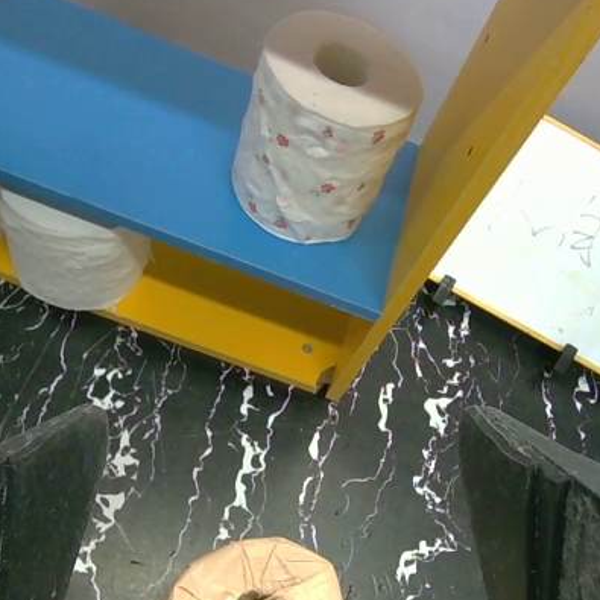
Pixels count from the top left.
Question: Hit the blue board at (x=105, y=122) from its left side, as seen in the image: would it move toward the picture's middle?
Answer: yes

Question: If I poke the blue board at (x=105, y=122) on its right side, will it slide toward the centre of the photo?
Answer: no

